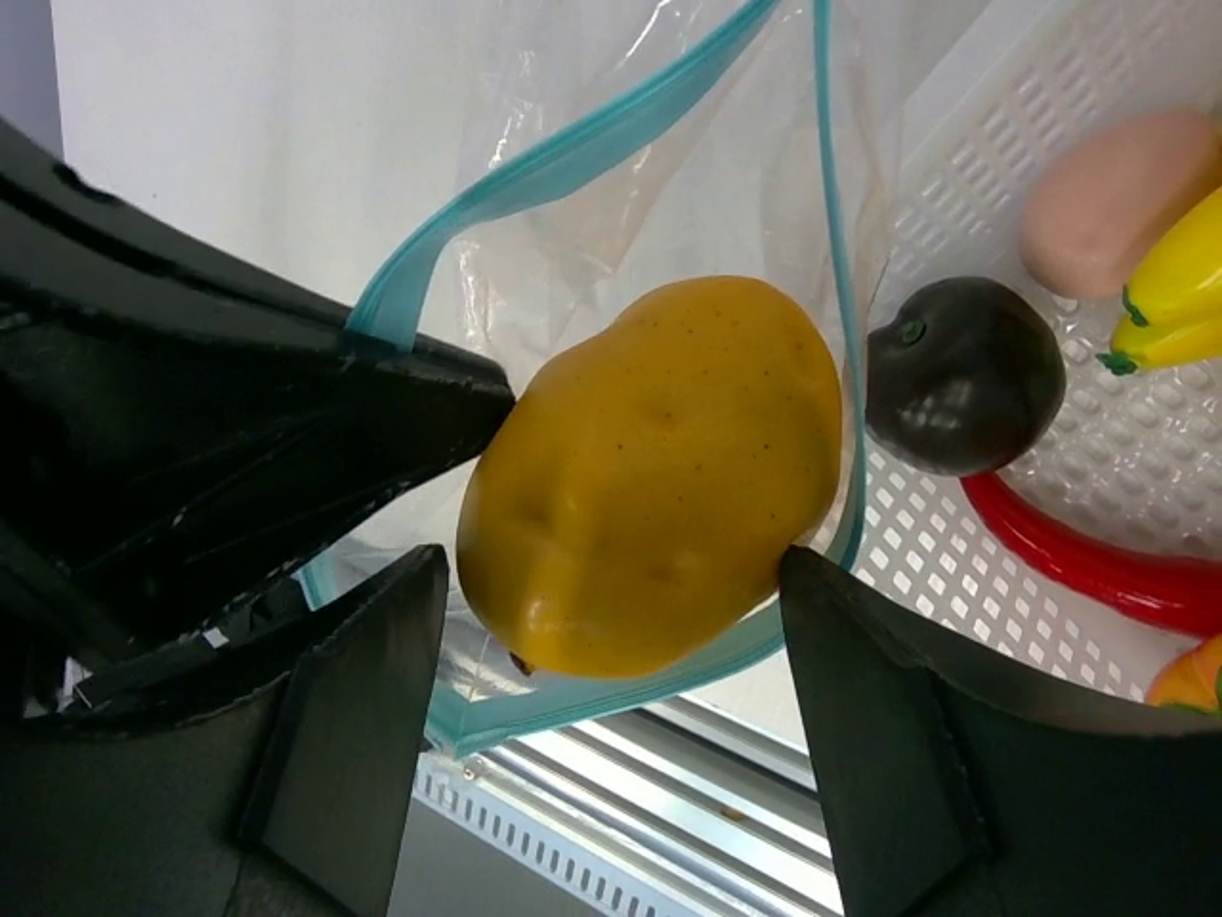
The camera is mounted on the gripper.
If this photo were mirrored by mistake, on which side of the dark brown fruit at <965, 373> would the zipper at <575, 161> appear, left or right? right
If a push sent the dark brown fruit at <965, 373> sliding toward the yellow-orange fruit at <650, 469>, which direction would it head from the camera's viewpoint, right or left? left
Horizontally speaking, is the zipper at <575, 161> between the yellow banana at <1175, 287> and the left edge of the image? yes
An arrow in the image starts at the yellow banana at <1175, 287> and ends at the yellow-orange fruit at <650, 469>. Ignoring vertical movement, which way does it point, left or right? left
If the yellow-orange fruit at <650, 469> were moved to exactly where the dark brown fruit at <965, 373> is, would it look bigger in the photo? no
Printing this photo line by line beginning at the top, would the zipper at <575, 161> start printing earlier than the yellow-orange fruit at <650, 469>? yes
